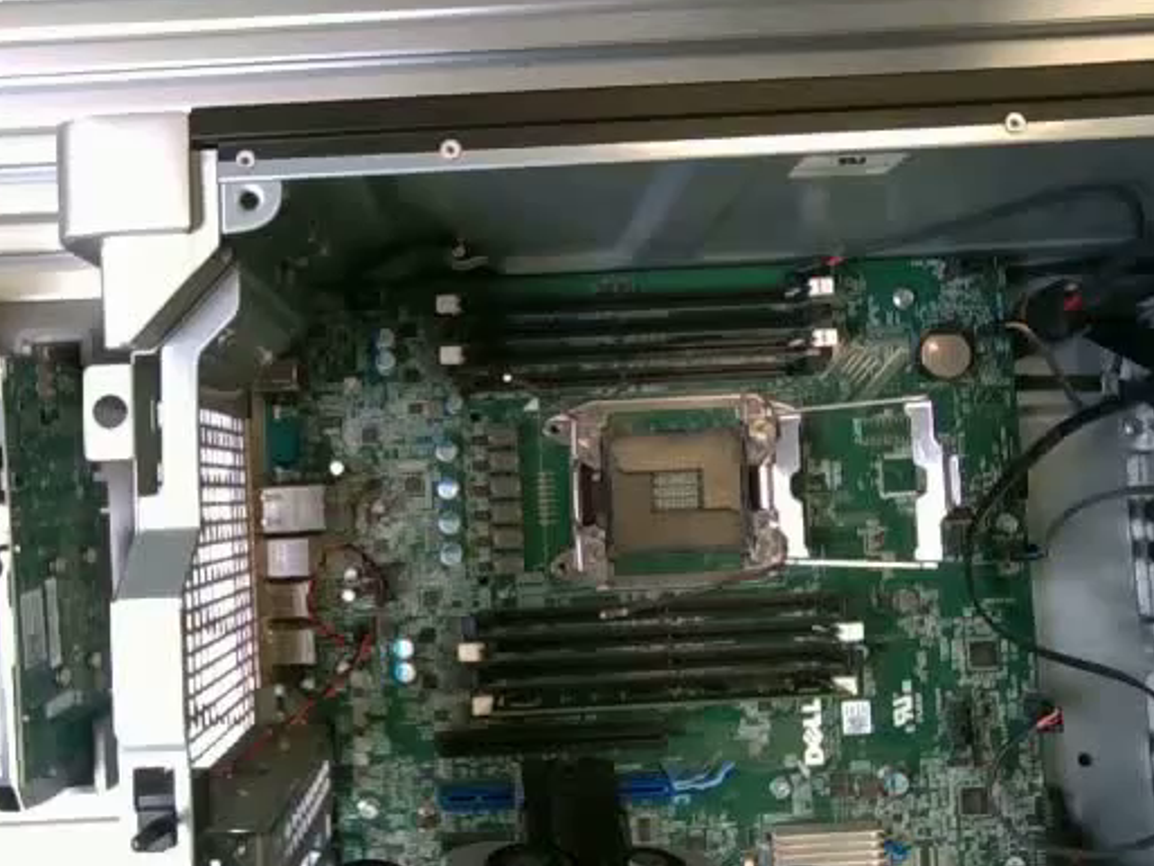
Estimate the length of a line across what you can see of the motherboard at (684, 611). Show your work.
Actual size ≈ 27.6 cm
Edges: (280, 623), (969, 603)
Size in pixels = sqrt((969 - 280)^2 + (623 - 603)^2) = 689 px
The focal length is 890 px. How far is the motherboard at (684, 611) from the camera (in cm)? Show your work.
Distance = focal length * actual size / size in pixels = 890 * 27.6 / 689 = 35.7 cm
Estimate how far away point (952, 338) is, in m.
0.359
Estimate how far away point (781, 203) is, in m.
0.277
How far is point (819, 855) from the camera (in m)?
0.349
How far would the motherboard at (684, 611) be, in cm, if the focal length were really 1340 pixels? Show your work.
Distance = focal length * actual size / size in pixels = 1340 * 27.6 / 689 = 53.7 cm
